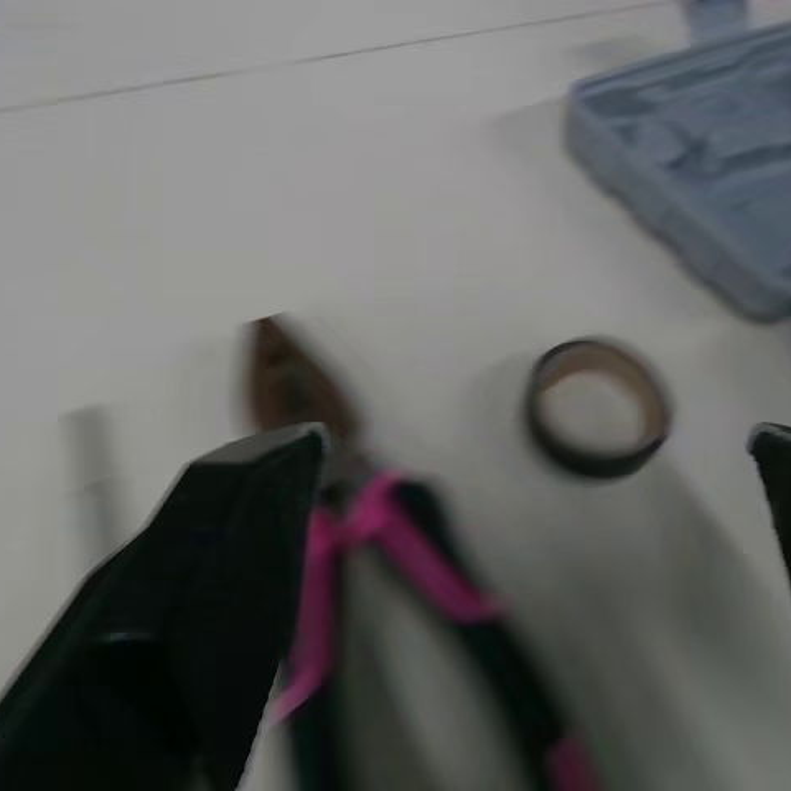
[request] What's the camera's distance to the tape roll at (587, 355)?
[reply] roughly 7.9 inches
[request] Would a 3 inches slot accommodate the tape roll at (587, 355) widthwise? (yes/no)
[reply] yes
